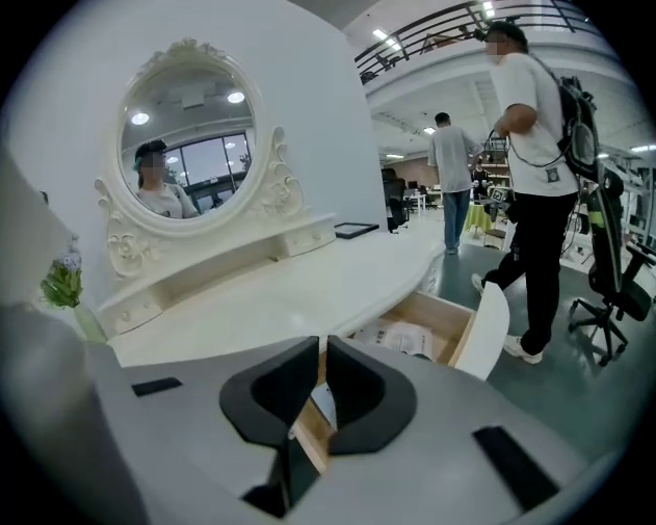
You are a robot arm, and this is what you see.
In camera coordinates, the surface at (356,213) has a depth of 73.4 cm.
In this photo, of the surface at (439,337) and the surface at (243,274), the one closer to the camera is the surface at (439,337).
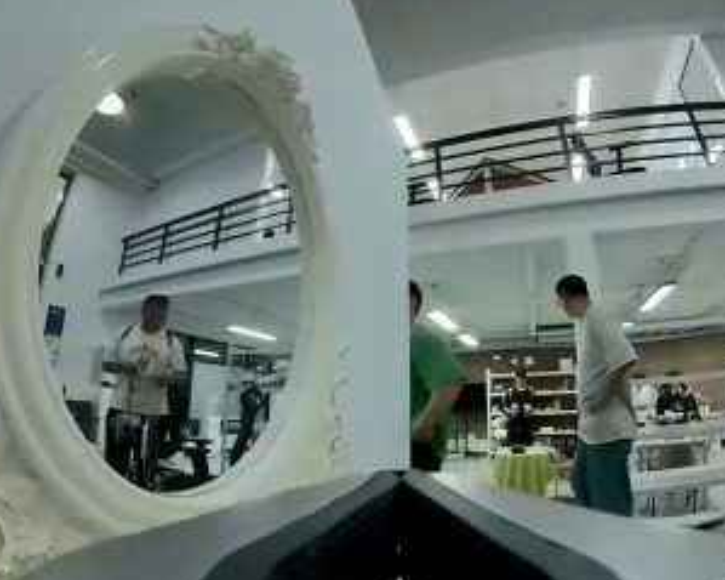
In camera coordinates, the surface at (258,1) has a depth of 56.7 cm.
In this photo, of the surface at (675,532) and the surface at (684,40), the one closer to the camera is the surface at (675,532).
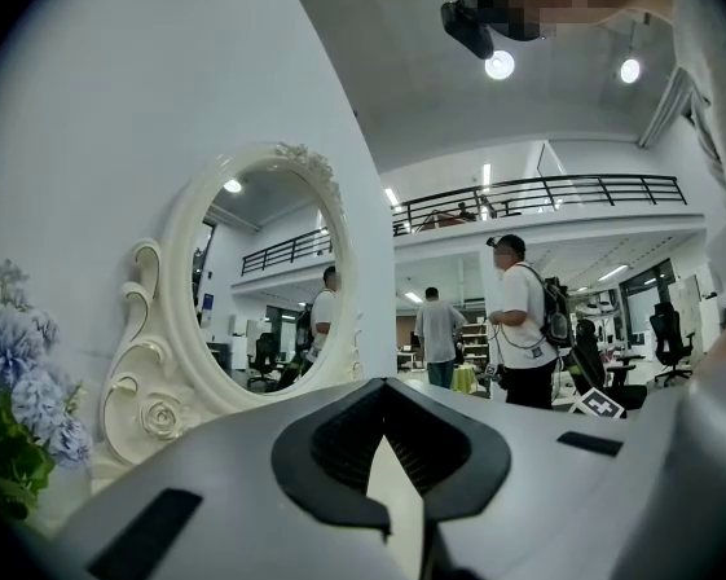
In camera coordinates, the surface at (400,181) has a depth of 441.4 cm.
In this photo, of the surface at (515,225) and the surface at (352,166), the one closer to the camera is the surface at (352,166).
